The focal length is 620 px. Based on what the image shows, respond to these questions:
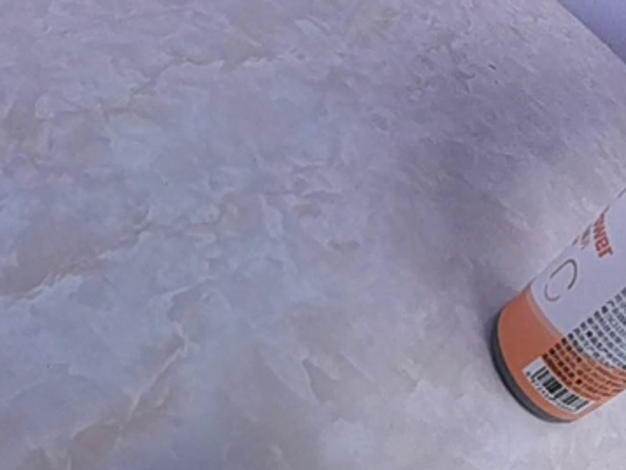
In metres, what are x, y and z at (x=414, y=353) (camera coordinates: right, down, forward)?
(0.034, 0.039, 0.203)

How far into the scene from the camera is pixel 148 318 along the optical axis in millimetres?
170

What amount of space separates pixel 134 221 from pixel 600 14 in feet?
2.083

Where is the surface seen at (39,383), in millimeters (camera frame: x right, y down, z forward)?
(-70, 37, 144)

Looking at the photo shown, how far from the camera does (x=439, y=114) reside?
310 millimetres

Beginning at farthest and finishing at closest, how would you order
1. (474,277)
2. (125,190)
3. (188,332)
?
(474,277)
(125,190)
(188,332)

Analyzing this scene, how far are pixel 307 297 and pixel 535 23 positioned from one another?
40.5 centimetres

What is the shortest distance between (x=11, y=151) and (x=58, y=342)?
73mm

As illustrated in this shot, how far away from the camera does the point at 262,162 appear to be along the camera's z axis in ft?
0.757

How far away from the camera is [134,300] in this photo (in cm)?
17.2

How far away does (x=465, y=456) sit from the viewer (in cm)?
18.6

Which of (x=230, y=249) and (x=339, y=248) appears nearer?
(x=230, y=249)

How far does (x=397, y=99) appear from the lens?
30.2cm

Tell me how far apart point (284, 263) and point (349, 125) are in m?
0.092

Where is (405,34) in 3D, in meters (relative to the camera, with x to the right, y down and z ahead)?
(0.057, -0.120, 0.356)

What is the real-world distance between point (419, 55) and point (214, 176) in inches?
7.17

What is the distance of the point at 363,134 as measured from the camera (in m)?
0.270

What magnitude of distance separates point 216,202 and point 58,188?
5.3 centimetres

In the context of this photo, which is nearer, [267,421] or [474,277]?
[267,421]

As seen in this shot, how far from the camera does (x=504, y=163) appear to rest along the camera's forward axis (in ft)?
1.012

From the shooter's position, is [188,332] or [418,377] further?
[418,377]

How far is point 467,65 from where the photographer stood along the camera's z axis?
36.5cm

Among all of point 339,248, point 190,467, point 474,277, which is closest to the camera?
point 190,467
